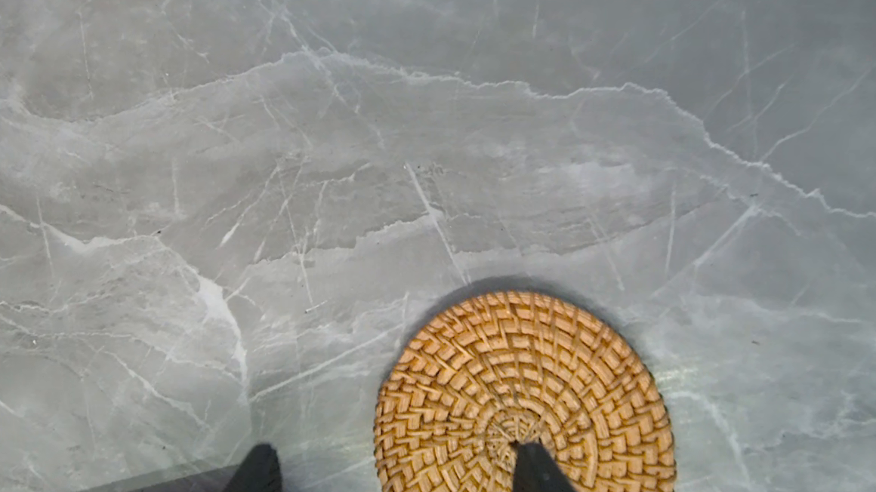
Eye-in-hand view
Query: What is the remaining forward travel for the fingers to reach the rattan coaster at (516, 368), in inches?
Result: Around 3.2in forward.
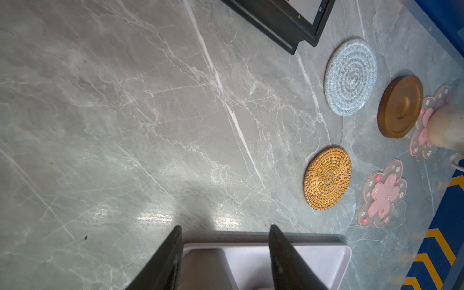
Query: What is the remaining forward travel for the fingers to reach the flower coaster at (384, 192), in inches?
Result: Around 8.2in forward.
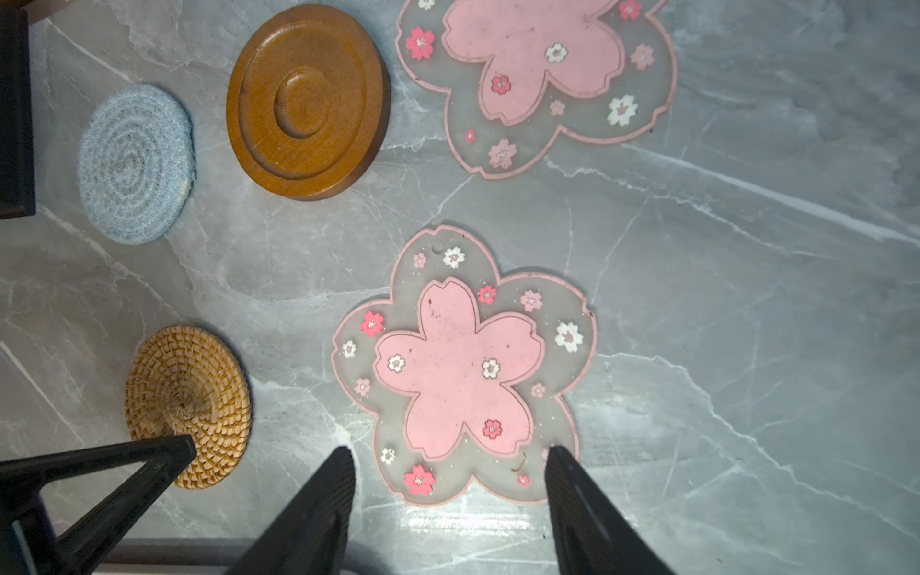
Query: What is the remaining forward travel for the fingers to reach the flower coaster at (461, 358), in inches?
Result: Around 3.5in forward.
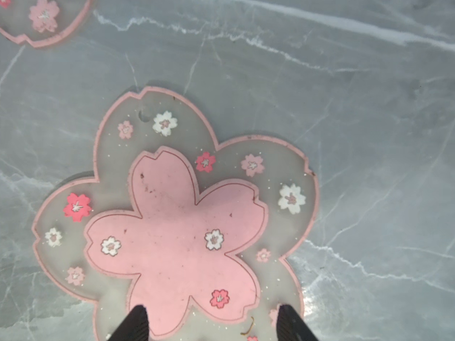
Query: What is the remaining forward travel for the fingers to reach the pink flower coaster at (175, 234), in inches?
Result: Around 1.8in forward.
